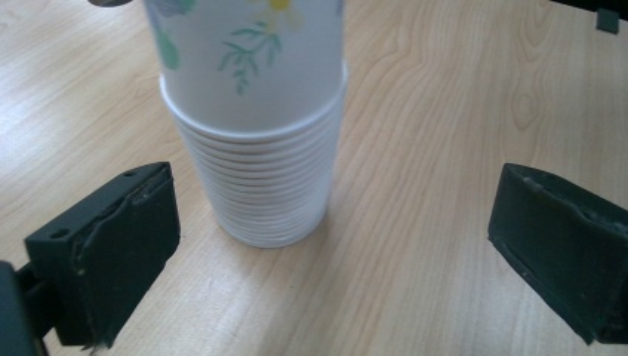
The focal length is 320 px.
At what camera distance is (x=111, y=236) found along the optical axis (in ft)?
0.210

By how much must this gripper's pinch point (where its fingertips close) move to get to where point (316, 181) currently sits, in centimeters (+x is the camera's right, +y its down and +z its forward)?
(-0.9, 0.0, 4.0)

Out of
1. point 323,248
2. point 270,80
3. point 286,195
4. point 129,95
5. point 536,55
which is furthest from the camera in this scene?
point 536,55

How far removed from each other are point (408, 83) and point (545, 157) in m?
0.120

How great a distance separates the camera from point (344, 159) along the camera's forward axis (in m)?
0.228

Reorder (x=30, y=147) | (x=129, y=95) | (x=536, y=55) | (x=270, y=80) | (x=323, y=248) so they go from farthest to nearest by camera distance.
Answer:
(x=536, y=55) → (x=129, y=95) → (x=30, y=147) → (x=323, y=248) → (x=270, y=80)

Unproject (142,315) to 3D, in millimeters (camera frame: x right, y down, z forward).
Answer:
(-89, 71, 165)

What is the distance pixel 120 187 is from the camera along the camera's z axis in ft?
0.237

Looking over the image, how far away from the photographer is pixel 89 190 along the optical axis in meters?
0.203

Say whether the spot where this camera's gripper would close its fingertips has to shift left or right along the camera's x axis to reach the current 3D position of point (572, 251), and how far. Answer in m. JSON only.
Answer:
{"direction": "right", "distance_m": 0.037}

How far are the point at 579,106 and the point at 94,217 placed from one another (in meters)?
0.352

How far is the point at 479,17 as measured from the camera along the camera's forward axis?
349mm

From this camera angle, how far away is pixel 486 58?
0.305m

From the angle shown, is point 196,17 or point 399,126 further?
point 399,126

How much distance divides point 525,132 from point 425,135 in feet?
0.270

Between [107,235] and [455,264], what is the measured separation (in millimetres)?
182

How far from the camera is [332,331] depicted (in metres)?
0.166

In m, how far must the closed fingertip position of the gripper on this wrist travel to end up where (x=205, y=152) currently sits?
0.053

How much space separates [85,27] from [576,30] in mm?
500

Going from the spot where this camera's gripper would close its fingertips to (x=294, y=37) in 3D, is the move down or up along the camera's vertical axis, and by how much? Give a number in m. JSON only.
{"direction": "up", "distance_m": 0.040}

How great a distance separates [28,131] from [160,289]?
0.162 m

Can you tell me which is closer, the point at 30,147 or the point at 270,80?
the point at 270,80

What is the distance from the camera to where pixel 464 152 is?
0.782 ft

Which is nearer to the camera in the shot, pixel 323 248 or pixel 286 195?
pixel 286 195

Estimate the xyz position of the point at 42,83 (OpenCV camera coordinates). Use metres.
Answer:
(-0.217, -0.075, 0.254)

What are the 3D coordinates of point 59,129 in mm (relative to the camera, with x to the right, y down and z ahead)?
(-183, -35, 229)

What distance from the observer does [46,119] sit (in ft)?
0.768
